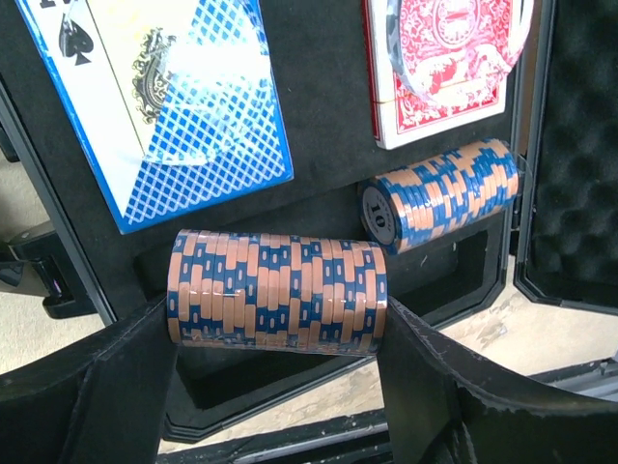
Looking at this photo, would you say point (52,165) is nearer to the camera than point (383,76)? Yes
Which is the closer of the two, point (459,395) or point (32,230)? point (459,395)
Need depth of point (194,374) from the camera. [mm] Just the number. 207
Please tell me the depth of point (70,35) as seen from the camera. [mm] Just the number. 110
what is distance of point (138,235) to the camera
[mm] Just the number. 150
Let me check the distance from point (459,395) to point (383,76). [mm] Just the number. 125
